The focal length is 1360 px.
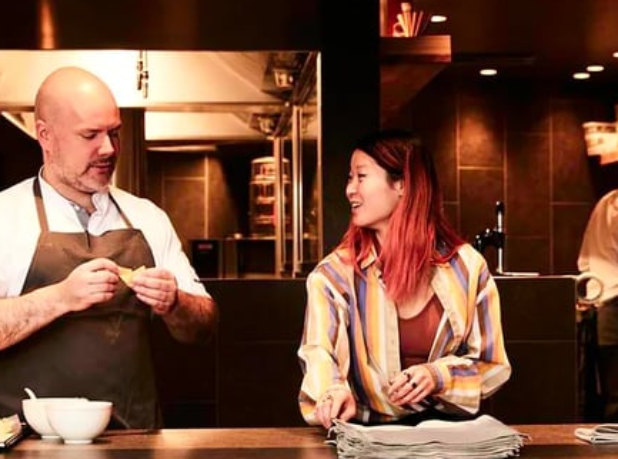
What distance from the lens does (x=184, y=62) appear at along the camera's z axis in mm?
5333

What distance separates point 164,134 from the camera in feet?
17.8

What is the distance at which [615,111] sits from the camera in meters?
10.5

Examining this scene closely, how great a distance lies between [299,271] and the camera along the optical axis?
5.43m

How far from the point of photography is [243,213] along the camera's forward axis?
5424mm

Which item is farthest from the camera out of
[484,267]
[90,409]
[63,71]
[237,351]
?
[237,351]

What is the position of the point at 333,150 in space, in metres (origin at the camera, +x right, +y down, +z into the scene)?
(0.09, -0.31, 5.23)

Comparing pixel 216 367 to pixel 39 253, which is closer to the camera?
pixel 39 253

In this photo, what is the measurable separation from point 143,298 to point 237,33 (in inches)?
82.7

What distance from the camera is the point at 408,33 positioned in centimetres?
580

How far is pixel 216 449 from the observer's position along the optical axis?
2594 millimetres

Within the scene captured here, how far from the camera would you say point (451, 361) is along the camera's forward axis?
3.03 meters

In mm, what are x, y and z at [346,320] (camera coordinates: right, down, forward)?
(84, 205, 3063)

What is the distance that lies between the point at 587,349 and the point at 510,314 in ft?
5.99

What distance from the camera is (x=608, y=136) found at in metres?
10.1

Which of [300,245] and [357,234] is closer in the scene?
[357,234]

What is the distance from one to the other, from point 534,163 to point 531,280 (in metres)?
4.98

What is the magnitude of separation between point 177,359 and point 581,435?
2.72m

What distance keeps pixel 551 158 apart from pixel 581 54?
1.35m

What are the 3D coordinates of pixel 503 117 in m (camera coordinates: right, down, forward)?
(1.51, -0.87, 10.49)

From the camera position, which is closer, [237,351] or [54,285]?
[54,285]

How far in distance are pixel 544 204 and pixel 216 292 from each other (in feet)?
18.8

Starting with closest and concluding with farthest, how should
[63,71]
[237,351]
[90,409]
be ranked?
[90,409] < [63,71] < [237,351]
